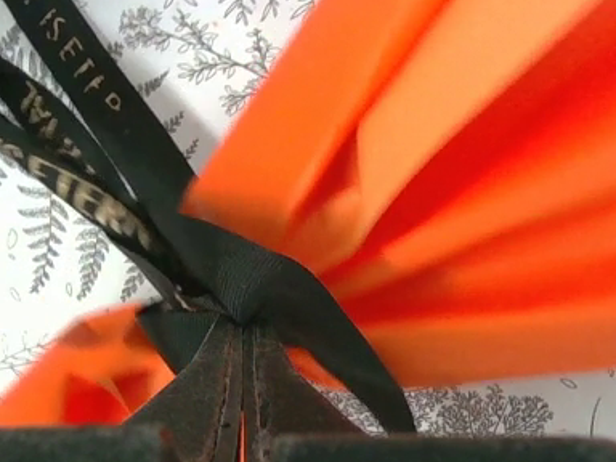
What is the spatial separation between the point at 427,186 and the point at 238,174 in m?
0.06

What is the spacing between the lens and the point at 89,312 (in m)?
0.24

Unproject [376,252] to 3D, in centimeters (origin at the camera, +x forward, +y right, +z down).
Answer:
(18.0, 1.9, 0.6)

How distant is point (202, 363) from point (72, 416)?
3.02 inches

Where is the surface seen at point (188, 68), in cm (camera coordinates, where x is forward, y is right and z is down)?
(24.9, -4.8, -6.5)

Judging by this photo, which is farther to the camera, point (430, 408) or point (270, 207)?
point (430, 408)

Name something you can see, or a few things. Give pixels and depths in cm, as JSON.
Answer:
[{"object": "black ribbon", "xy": [60, 77], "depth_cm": 24.4}, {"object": "orange paper", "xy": [507, 108], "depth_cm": 16.1}]

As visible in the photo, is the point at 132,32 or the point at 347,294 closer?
the point at 347,294

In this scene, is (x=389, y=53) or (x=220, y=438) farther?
(x=389, y=53)

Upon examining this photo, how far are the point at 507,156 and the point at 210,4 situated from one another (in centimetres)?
13.9

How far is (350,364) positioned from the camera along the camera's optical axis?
16.5cm

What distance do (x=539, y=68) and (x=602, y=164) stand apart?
3.5 centimetres

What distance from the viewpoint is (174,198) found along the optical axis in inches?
8.99

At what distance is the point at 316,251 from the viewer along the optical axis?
0.586ft

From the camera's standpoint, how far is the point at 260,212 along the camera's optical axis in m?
0.18

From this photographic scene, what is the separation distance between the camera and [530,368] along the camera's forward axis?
0.20 metres

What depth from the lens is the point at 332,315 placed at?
0.16 metres

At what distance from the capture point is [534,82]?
158 mm
